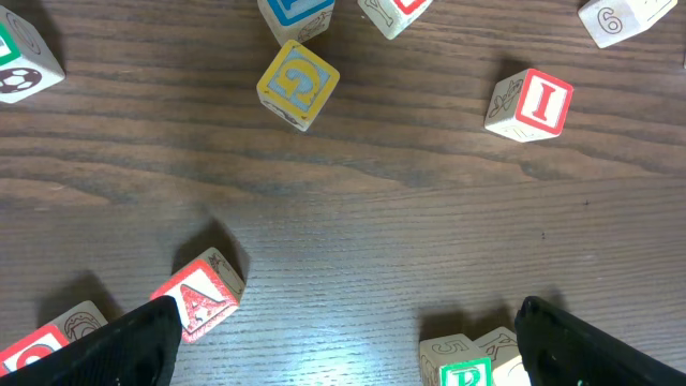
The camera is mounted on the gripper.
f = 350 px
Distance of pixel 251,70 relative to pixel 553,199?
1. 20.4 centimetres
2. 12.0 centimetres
1
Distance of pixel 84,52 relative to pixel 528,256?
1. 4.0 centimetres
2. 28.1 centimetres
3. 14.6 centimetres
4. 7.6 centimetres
2
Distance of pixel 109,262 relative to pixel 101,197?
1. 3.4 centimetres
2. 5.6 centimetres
1
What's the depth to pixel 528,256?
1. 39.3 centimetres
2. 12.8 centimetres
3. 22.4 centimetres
3
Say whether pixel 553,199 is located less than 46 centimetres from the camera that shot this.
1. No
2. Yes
2
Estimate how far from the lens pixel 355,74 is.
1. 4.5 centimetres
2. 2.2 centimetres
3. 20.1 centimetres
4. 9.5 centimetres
3
